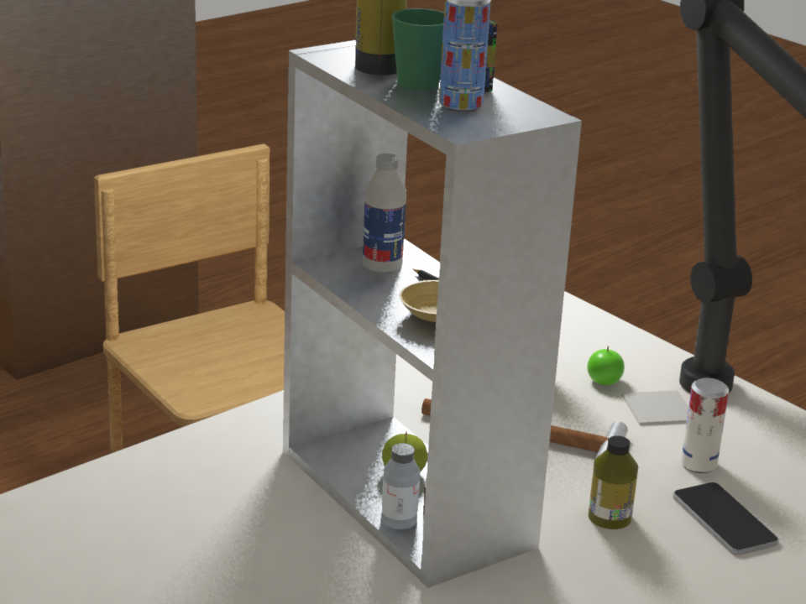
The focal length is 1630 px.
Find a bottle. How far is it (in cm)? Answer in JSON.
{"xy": [613, 486], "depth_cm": 220.8}
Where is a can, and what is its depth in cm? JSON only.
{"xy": [704, 425], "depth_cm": 234.0}
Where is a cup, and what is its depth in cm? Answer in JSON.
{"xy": [418, 47], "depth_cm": 196.2}
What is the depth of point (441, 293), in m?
1.92
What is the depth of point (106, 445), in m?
4.12
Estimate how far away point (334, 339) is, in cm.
232.5
